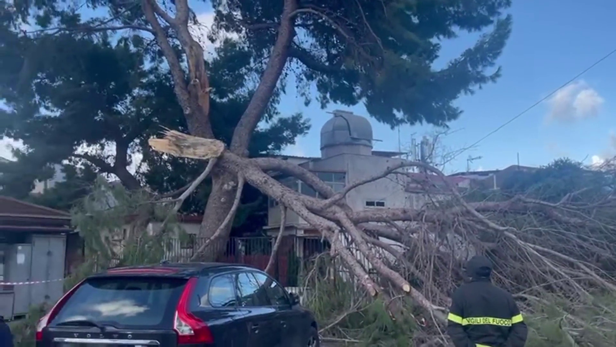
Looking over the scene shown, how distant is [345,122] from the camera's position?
29.3 metres

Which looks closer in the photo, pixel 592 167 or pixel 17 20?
pixel 592 167

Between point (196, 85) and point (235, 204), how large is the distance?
3.20 metres

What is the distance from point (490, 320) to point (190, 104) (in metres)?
11.2

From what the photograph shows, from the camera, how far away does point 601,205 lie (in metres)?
11.3

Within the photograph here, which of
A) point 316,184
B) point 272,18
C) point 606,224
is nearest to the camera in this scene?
point 606,224

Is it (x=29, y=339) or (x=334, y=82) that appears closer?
(x=29, y=339)

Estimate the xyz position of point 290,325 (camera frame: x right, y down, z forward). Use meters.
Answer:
(-0.19, 1.65, 6.99)

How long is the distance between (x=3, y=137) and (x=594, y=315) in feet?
52.9

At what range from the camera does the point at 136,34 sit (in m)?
17.8

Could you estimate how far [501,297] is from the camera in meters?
4.96

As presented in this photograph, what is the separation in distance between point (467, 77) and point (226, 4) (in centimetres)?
680

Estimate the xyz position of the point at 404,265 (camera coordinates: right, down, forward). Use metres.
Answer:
(1.59, 1.51, 10.60)

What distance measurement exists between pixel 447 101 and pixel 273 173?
370 inches

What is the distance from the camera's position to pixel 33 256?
1417cm

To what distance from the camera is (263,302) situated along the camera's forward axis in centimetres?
671

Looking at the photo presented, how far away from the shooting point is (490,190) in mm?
12383

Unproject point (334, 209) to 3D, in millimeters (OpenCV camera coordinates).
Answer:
(507, 683, 12211)

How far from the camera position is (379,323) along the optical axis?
893 cm

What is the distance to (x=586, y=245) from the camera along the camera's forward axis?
10.9 m

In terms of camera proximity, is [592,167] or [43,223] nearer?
[592,167]

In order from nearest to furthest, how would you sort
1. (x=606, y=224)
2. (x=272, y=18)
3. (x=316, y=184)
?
1. (x=606, y=224)
2. (x=316, y=184)
3. (x=272, y=18)

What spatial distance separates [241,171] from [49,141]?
7690 mm
